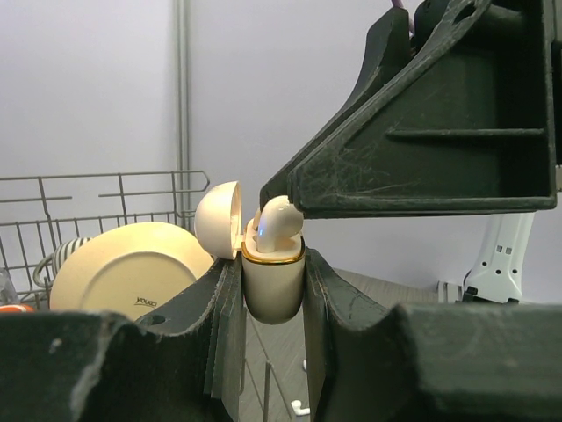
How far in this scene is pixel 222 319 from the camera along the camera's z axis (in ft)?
0.262

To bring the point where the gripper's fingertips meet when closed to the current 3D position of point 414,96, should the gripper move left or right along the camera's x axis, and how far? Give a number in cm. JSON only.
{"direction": "right", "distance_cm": 4.5}

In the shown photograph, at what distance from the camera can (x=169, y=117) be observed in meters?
0.925

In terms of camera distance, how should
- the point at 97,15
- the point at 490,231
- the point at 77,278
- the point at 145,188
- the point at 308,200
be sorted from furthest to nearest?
the point at 145,188, the point at 97,15, the point at 490,231, the point at 77,278, the point at 308,200

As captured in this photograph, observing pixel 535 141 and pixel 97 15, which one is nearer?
pixel 535 141

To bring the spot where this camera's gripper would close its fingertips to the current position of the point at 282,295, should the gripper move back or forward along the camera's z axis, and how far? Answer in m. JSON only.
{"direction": "back", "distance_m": 0.034}

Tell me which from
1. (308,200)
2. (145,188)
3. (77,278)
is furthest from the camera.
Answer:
(145,188)

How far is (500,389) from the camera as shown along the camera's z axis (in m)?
0.030

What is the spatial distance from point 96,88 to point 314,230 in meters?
0.591

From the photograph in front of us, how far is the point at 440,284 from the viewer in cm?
79.0

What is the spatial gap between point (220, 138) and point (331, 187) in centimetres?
87.6

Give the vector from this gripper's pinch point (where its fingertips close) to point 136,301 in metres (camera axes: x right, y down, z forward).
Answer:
(-0.168, 0.086, 0.254)

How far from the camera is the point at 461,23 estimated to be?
106 millimetres

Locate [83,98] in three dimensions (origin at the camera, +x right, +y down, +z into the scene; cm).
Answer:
(-40.8, -23.6, 70.3)

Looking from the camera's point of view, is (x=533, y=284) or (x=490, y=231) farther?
(x=533, y=284)

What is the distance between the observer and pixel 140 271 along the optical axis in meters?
0.403

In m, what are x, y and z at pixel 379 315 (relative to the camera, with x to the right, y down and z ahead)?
(0.022, 0.023, 0.077)

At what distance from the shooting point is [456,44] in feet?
0.365

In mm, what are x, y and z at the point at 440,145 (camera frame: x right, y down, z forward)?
(50, -21, 109)

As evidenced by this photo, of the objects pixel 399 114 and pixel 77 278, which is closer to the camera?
pixel 399 114

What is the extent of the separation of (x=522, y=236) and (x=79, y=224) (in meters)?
0.806

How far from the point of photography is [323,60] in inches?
30.45

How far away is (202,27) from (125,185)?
1.463 ft

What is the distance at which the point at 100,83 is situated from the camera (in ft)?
2.389

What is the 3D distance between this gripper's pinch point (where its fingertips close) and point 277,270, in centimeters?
3.8

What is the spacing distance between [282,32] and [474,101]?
783 millimetres

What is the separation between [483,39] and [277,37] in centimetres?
77.7
